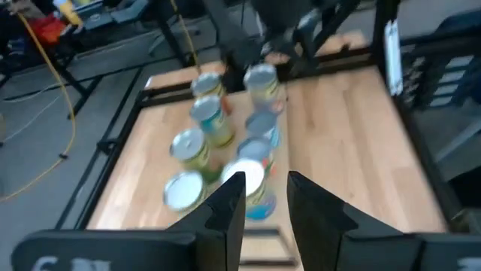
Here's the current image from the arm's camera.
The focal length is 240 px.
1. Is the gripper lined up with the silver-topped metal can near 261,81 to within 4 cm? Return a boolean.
True
